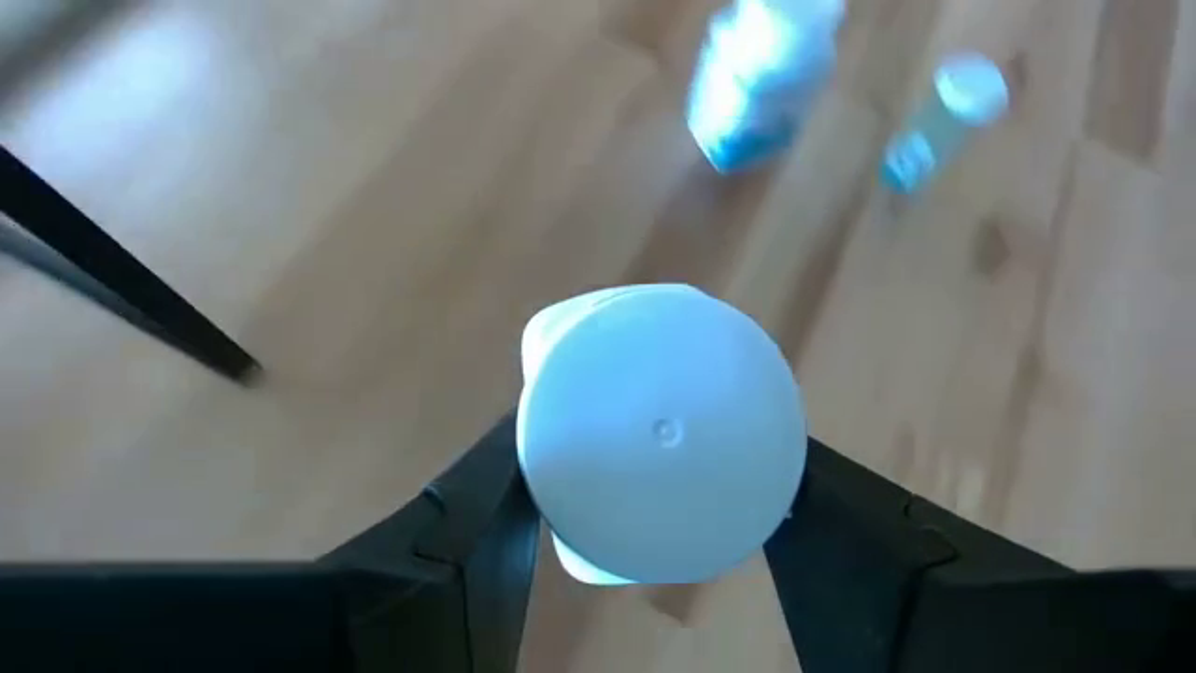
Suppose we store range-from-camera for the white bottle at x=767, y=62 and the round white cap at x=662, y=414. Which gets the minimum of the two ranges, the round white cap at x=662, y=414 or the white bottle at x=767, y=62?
the round white cap
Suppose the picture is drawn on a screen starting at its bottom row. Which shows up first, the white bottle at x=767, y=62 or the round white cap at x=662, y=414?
the round white cap
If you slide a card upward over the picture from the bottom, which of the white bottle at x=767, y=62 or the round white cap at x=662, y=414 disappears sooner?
the round white cap
